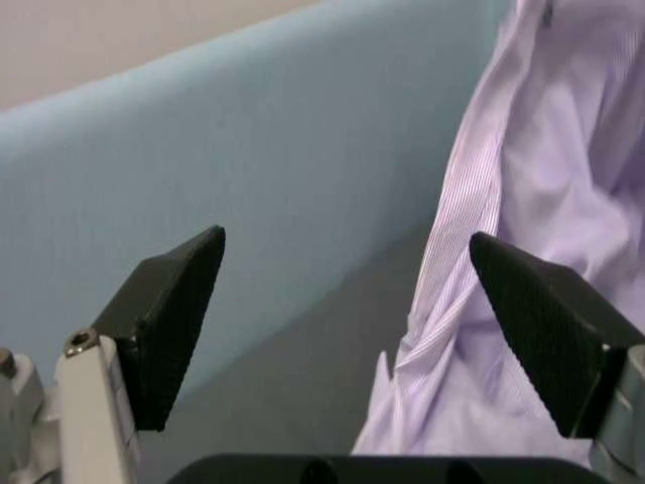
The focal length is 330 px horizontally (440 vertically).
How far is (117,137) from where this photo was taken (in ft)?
1.514

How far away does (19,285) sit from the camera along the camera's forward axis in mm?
441

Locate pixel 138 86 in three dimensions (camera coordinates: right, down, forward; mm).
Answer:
(-261, -170, 474)

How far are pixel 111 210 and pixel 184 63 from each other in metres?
0.196

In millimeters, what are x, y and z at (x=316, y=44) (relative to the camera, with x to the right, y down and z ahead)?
(-5, -255, 565)

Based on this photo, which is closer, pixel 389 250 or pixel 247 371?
pixel 247 371

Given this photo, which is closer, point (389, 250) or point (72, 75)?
point (72, 75)

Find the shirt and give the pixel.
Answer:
(524,172)

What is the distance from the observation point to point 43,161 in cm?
43.2

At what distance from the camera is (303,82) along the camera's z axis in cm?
56.8

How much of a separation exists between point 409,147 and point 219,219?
407mm

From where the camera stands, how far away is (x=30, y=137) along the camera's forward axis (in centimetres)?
42.6

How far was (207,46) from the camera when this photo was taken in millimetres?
523

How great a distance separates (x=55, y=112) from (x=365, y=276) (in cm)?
51.9

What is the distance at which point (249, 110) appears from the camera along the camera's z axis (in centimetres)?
53.6

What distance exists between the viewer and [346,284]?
2.073 ft

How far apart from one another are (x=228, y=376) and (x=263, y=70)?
0.374 meters
